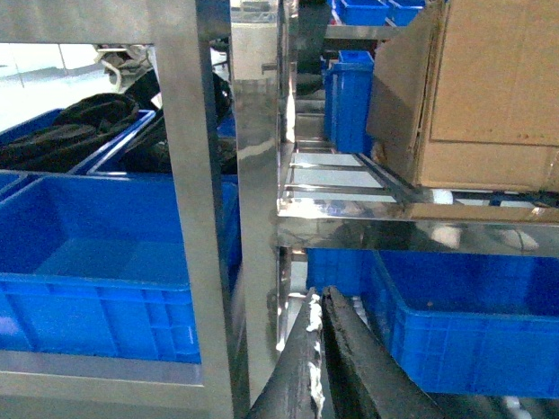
Please identify which of the spot at (545, 39) and the spot at (173, 334) is nearest the camera.
=> spot at (545, 39)
What is the depth value of the spot at (138, 290) (cm)?
=> 48.7
I'd like the distance from the camera to the spot at (180, 191). In cm, please.
=> 35.7
Is the spot at (522, 45) further back in the scene than the spot at (427, 368)?
=> nope
